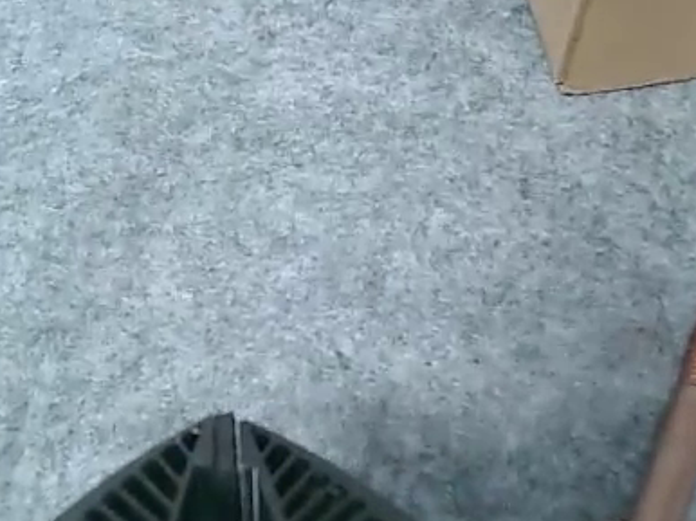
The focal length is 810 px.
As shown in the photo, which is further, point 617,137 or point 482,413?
point 617,137

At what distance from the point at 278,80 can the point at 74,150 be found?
0.06 metres

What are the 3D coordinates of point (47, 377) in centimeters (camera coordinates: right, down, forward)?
(-7.0, 2.7, 18.5)

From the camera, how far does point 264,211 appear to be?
207 mm

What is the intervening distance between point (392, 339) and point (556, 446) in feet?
0.14

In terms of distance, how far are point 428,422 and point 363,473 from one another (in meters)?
0.02

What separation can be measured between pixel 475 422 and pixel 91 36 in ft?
0.51

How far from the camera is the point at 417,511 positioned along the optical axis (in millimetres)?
170

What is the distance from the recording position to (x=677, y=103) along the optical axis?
222 millimetres

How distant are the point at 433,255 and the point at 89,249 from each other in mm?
86

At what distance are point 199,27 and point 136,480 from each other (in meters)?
0.16

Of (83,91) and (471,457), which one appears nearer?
(471,457)

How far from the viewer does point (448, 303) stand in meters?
0.19

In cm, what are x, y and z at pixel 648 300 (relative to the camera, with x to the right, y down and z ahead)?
(6.9, 0.9, 19.4)

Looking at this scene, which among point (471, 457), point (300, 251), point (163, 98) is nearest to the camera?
point (471, 457)

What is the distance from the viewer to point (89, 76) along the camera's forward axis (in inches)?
9.02

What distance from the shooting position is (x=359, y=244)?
202 millimetres

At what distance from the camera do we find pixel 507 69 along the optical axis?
22.9 centimetres

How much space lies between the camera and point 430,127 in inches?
8.64

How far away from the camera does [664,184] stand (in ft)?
0.69

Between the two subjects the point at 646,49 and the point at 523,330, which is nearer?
the point at 523,330

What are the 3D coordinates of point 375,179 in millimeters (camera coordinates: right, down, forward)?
(7, -21, 211)

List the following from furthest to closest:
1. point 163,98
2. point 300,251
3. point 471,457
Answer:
1. point 163,98
2. point 300,251
3. point 471,457
